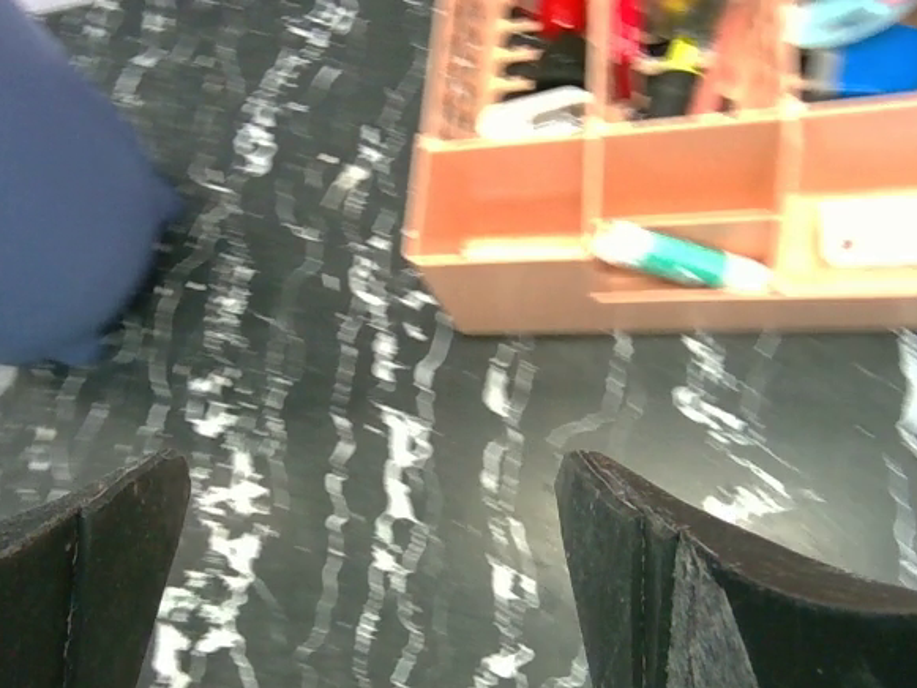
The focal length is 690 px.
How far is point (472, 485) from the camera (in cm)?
36.7
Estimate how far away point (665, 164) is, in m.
0.314
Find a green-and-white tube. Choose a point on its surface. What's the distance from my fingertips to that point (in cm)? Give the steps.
Where the fingertips would meet: at (370, 464), depth ≈ 14.9 cm
Green-and-white tube: at (636, 248), depth ≈ 30.7 cm
Forward = object depth - fingertip depth = 30.7 - 14.9 = 15.8 cm
Right of the fingertips ≈ 11.1 cm
Down from the fingertips ≈ -7.9 cm
Total distance = √(forward² + right² + down²) = √(15.8² + 11.1² + (-7.9)²) = 20.9 cm
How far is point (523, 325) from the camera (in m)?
0.374
